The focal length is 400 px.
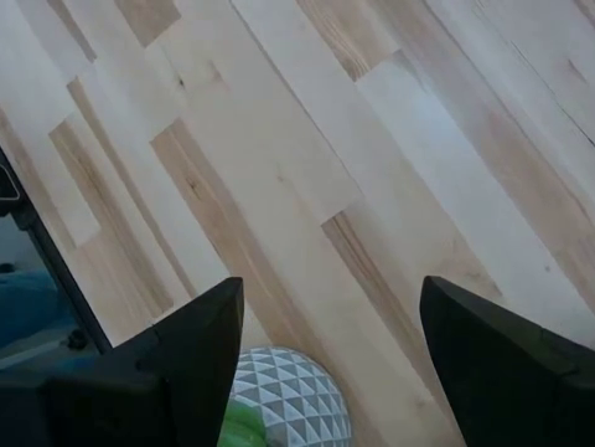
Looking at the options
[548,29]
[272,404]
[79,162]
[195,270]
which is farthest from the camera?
[79,162]

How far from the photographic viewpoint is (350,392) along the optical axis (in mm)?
327

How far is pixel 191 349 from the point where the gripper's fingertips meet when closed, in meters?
0.05

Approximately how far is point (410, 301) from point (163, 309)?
0.22 meters

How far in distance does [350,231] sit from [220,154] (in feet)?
0.43

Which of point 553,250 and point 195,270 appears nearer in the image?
point 553,250

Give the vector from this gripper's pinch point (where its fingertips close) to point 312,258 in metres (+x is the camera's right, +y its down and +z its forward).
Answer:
(0.002, 0.010, 0.225)

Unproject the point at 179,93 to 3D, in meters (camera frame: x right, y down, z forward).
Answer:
(-0.107, -0.117, 0.362)

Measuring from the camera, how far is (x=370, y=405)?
323 millimetres

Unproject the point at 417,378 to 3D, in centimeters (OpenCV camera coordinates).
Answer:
(9.4, 12.2, 31.5)

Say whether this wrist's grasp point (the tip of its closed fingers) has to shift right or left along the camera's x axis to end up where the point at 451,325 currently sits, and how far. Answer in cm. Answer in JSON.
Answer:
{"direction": "right", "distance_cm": 2.3}

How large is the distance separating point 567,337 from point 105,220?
399mm

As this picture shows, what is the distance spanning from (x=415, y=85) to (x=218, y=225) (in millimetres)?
200

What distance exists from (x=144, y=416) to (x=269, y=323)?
0.30m

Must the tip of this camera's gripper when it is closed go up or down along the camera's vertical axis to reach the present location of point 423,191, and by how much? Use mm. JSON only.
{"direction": "up", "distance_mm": 44}

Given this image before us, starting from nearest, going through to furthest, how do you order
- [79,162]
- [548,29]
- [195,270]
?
[548,29] → [195,270] → [79,162]

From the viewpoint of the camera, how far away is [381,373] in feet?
1.05

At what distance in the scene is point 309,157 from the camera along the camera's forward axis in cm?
33.4

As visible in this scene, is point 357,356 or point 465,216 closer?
point 465,216

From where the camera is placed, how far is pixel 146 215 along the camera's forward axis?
37.1cm

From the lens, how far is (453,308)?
0.09 meters

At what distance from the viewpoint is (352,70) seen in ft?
1.07

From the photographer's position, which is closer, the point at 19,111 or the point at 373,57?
the point at 373,57

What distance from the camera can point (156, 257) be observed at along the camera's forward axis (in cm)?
36.9

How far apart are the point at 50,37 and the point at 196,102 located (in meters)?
0.18

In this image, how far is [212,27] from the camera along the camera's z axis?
1.161 feet

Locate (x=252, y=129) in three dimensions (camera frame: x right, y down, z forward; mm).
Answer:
(-39, -80, 346)
